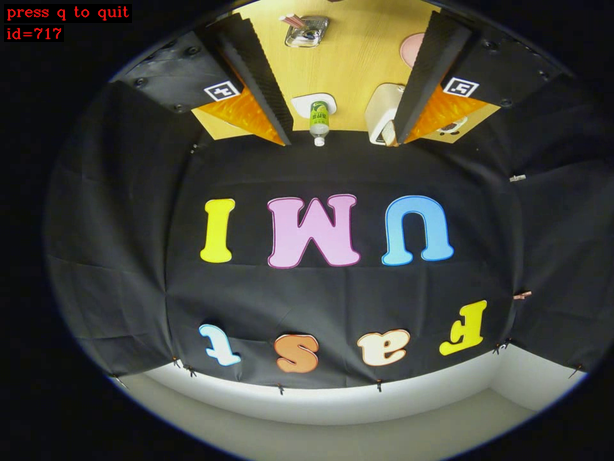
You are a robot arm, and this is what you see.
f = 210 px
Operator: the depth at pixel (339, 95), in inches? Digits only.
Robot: 22
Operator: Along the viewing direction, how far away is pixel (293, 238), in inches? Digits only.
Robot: 33
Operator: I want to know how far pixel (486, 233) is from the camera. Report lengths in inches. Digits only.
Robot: 30
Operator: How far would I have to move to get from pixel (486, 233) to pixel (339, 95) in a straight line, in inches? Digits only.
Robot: 39
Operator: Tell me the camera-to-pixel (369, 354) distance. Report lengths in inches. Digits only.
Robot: 31
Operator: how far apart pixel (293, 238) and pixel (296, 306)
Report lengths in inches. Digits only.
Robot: 13
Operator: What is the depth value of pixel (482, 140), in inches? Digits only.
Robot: 31
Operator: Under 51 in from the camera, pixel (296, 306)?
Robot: yep
